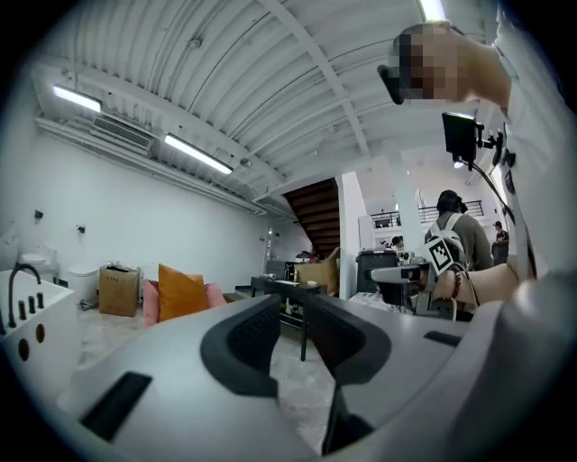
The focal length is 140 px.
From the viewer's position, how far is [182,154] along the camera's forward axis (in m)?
2.10

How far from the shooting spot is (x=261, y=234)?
4.30 metres

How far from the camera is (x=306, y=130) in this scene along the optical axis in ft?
5.74

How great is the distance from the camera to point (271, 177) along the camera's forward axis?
2.60 m

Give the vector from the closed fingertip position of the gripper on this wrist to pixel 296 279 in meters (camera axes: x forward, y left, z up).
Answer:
(1.920, -0.065, -0.744)

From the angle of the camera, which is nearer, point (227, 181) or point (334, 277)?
point (334, 277)

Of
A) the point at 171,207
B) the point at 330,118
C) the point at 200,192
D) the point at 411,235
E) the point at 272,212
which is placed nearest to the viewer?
the point at 411,235

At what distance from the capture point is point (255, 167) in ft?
7.63

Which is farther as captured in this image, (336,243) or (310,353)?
(336,243)

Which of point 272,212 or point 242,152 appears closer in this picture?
point 242,152

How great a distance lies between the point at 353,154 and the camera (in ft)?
6.31

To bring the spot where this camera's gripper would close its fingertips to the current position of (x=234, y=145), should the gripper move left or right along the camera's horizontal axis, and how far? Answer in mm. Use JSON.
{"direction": "left", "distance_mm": 938}

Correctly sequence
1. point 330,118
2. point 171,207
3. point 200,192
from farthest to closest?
point 200,192, point 171,207, point 330,118

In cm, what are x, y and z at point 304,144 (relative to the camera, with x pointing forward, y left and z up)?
(201.9, -21.0, 137.0)

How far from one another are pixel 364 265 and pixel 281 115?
2360 millimetres

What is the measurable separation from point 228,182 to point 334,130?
2691mm

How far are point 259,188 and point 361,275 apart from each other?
2.96 meters

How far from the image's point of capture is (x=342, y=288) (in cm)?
179.7

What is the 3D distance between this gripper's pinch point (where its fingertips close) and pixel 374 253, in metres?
1.92

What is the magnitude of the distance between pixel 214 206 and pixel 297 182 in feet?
7.27

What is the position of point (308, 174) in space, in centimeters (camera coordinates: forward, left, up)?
(242.2, -32.3, 100.1)

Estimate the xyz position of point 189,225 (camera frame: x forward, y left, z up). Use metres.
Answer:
(2.689, 2.335, 0.068)

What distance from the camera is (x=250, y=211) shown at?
400.2 centimetres

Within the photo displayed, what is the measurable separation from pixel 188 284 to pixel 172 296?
161 millimetres

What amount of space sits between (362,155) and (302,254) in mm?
2425

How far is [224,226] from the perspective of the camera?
336.6cm

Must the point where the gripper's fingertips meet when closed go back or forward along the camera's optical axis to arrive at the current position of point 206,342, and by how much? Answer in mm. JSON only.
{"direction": "back", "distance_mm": 70}
